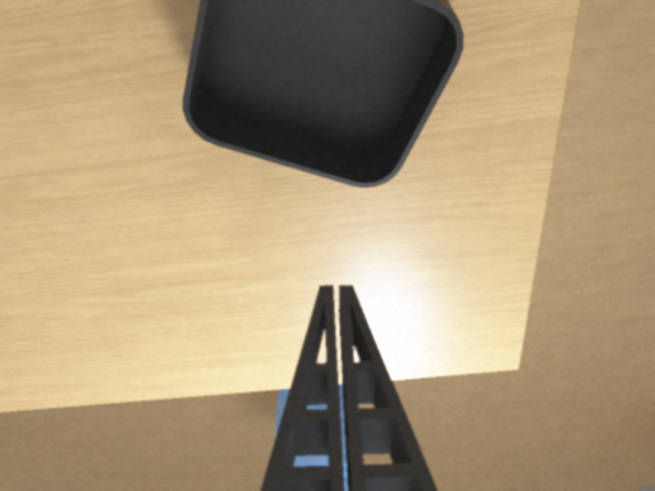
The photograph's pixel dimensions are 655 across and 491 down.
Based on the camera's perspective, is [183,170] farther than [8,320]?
No

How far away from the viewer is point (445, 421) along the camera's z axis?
2162 millimetres

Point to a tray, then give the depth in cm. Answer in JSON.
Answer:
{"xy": [320, 81], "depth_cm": 36.4}

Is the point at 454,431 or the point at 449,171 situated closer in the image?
the point at 449,171

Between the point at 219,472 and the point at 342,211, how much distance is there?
94.75 inches

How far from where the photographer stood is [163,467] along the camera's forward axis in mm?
2459

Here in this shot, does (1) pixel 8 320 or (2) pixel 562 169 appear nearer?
(1) pixel 8 320

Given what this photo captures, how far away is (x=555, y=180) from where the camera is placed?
4.389 ft

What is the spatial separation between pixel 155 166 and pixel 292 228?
12.7 centimetres

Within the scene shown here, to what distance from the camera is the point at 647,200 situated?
4.524 ft

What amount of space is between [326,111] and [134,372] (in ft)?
1.356

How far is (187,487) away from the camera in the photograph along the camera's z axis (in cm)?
261.4

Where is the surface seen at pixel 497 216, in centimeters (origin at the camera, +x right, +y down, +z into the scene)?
(15.0, -2.5, 45.0)

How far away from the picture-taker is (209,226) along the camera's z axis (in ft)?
1.505

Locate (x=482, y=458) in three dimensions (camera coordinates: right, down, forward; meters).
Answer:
(0.728, 0.998, 2.388)

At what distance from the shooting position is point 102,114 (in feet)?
1.263

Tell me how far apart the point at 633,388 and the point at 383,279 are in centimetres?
194.5

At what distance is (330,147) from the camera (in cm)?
39.3
